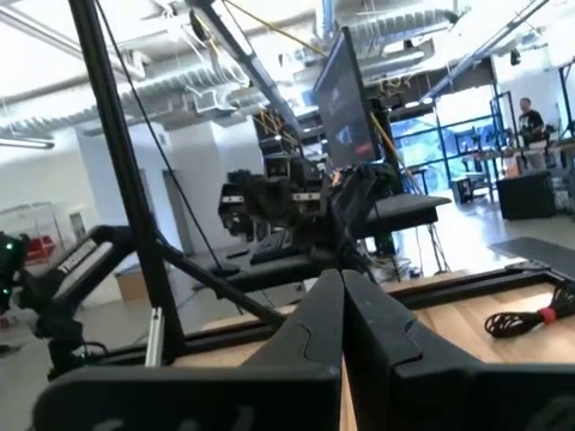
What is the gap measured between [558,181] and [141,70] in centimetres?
492.5

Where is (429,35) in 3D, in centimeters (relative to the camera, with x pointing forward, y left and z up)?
(503.2, -189.7, 240.2)

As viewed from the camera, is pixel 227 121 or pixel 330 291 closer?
pixel 330 291

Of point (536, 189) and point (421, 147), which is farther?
point (421, 147)

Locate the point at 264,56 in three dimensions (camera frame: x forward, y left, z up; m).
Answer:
(4.961, 0.291, 2.033)

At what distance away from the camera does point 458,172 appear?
5.168 metres

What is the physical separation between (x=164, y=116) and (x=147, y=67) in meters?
0.876

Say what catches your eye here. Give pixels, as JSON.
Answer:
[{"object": "red-tied cable", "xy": [543, 310]}]

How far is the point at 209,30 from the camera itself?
4108mm

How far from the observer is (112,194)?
194.89 inches

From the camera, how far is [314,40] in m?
4.680

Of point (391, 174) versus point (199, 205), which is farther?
point (199, 205)

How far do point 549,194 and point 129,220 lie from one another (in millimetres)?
4717

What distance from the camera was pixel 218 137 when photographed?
17.924 feet

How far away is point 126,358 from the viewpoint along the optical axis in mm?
796

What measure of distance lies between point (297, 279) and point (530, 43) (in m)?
5.581

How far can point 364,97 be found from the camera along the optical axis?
1072 mm

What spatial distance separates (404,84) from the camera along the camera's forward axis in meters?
5.192
